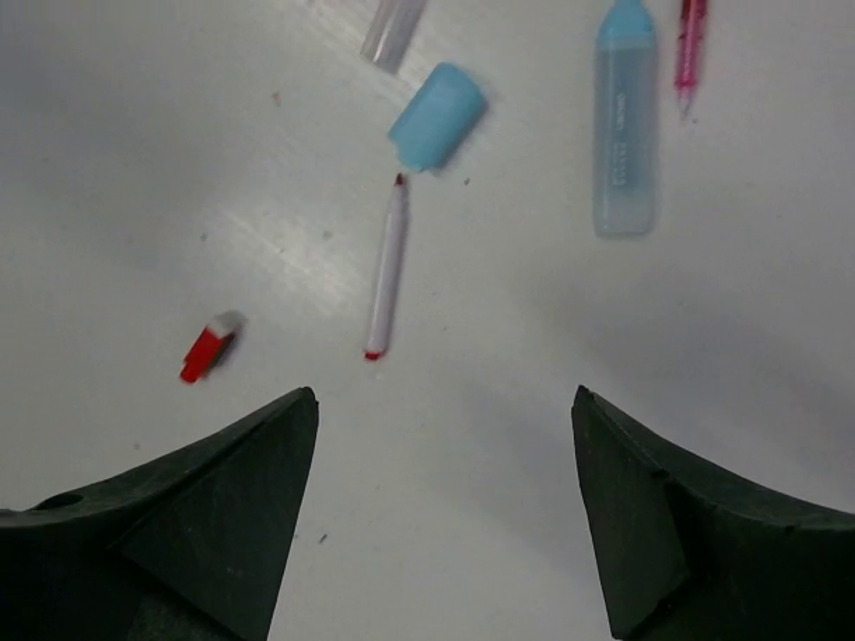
The lateral shift required before the jaws line up with the thin white pen @ (x=386, y=288) is 31 millimeters to the left.
The blue cap @ (x=445, y=108) sits 135 millimeters from the gripper's fingertips.
The thin white pen @ (x=386, y=288) lies ahead of the gripper tips, along the gripper axis, by 101 millimeters.
